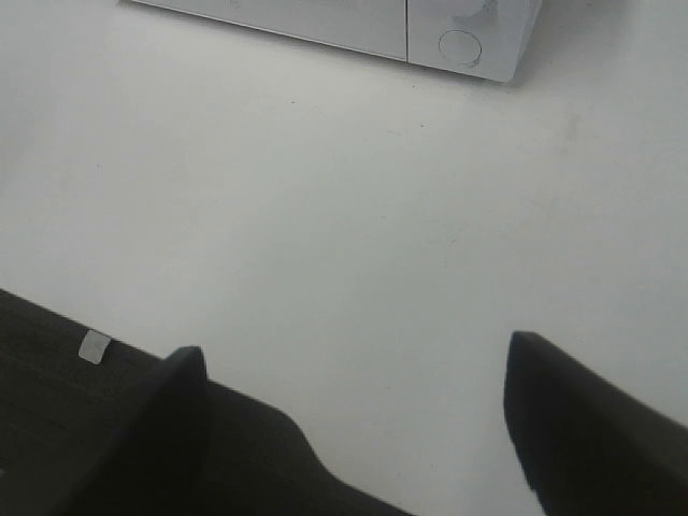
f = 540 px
Ranking pixel (x=665, y=223) and pixel (x=18, y=68) by distance from the camera, which comes out farther?
Answer:
pixel (x=18, y=68)
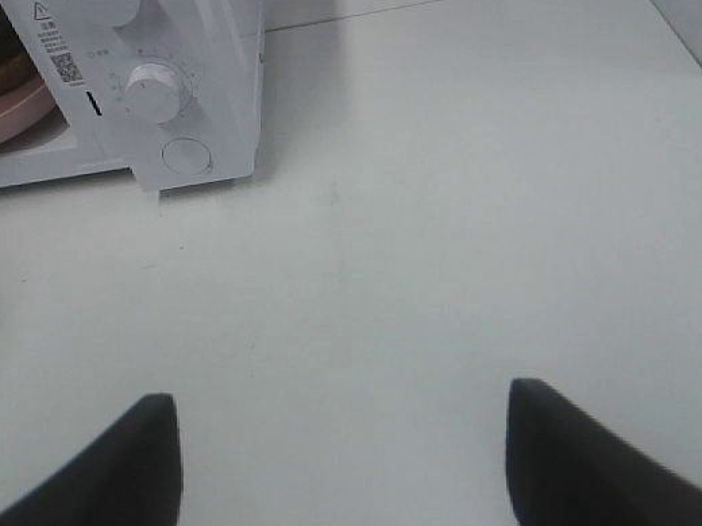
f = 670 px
Ranking pixel (x=377, y=243) and pixel (x=488, y=349) by distance from the camera, which comes out farther?
Answer:
pixel (x=377, y=243)
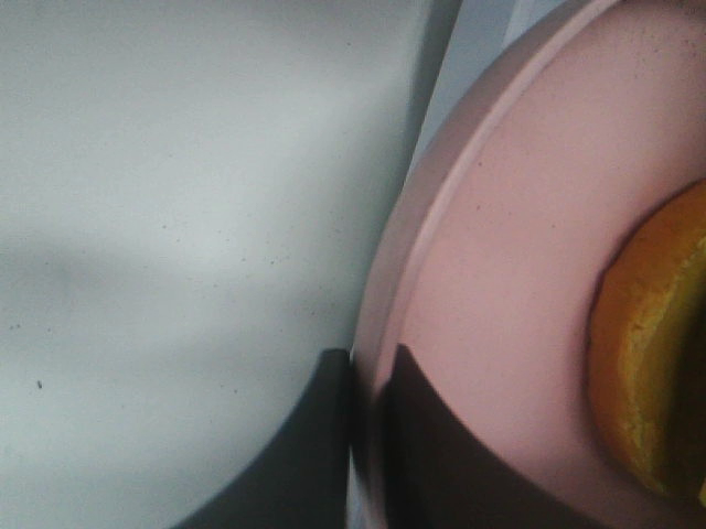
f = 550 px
Ranking pixel (x=380, y=352) and pixel (x=201, y=422) by distance from the camera, which comes out farther?
Answer:
pixel (x=201, y=422)
